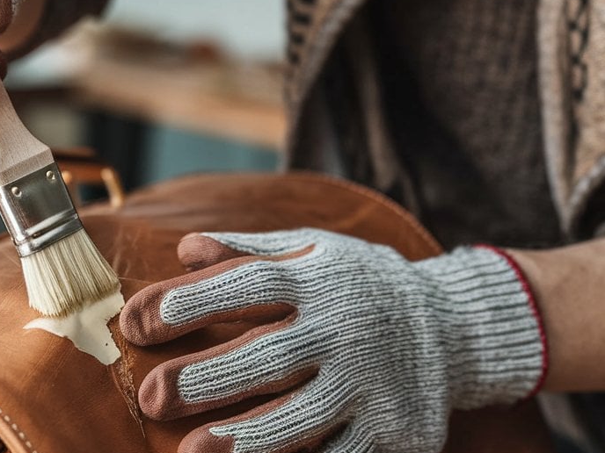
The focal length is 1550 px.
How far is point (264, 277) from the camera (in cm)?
72.8
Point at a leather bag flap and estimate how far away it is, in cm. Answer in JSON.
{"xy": [43, 370], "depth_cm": 68.8}
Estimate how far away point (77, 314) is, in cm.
71.6
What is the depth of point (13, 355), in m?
0.69
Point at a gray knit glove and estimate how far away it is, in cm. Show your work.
Pixel: (331, 353)
Edges: (144, 381), (543, 336)
Size in the image = √((543 - 144)² + (381 - 336)²) = 402 px
Actual size ≈ 19.4 cm
Distance = focal length · actual size / size in the image = 1550 · 19.4 / 402 = 74.8 cm
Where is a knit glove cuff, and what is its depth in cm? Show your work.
Pixel: (487, 327)
Edges: (463, 248), (507, 403)
Size in the image = √((507 - 463)² + (403 - 248)²) = 161 px
Actual size ≈ 8.6 cm
Distance = focal length · actual size / size in the image = 1550 · 8.6 / 161 = 82.8 cm
